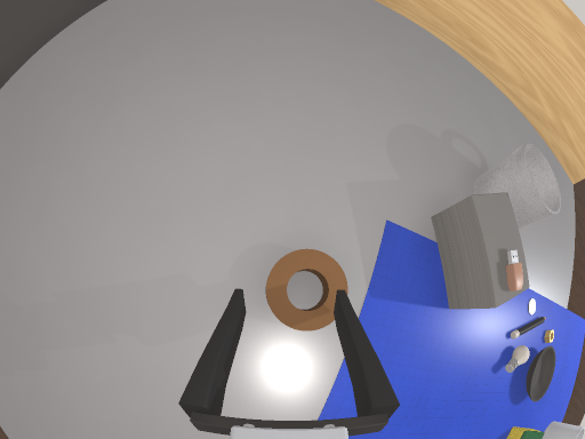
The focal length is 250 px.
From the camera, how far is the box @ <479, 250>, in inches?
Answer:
about 7 inches
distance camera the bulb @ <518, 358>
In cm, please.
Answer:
about 18 centimeters
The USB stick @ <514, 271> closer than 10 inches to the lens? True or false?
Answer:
true
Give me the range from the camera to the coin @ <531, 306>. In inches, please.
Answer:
about 9 inches
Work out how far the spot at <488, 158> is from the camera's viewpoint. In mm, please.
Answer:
about 280 millimeters
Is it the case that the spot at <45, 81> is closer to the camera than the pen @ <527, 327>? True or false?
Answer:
false
